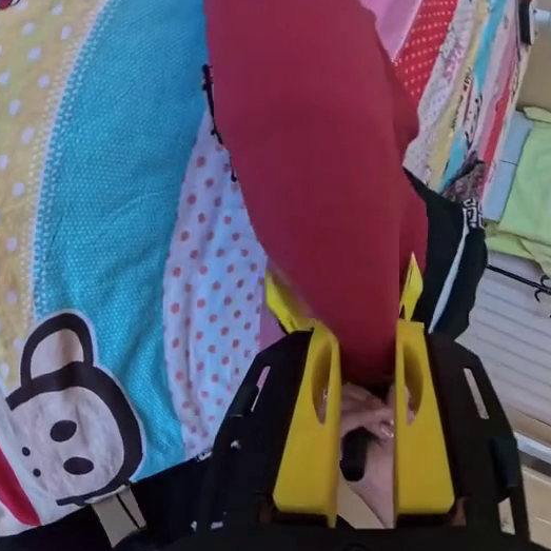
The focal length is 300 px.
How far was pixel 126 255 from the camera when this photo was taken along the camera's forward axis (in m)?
0.210

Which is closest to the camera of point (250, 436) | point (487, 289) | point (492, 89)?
point (250, 436)

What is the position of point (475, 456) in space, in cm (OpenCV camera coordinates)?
(4.8, 4.5, 5.2)

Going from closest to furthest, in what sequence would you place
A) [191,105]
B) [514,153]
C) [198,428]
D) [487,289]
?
1. [191,105]
2. [198,428]
3. [514,153]
4. [487,289]

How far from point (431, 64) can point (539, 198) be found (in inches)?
69.21

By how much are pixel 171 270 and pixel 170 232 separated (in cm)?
3.1

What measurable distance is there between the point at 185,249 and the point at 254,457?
8.17 inches

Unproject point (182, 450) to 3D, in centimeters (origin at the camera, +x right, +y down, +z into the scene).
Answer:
(-10.8, 17.3, 27.6)

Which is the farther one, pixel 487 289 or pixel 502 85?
pixel 487 289

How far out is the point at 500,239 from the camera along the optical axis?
1.728m

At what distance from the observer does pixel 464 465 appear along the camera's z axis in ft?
0.169

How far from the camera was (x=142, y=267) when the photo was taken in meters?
0.224

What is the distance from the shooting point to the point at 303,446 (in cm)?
6.9

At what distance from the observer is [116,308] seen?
21.2cm

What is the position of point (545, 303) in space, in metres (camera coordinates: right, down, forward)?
(2.110, 0.144, 1.690)

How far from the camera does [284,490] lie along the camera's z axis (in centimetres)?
5.9

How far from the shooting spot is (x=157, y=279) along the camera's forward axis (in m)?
0.240

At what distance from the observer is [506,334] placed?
6.456ft

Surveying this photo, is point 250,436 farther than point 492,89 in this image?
No

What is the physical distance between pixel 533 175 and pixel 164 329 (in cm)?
221.2

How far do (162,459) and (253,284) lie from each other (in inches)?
7.87

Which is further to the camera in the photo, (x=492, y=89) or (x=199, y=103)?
(x=492, y=89)

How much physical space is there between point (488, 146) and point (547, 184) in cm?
121.9
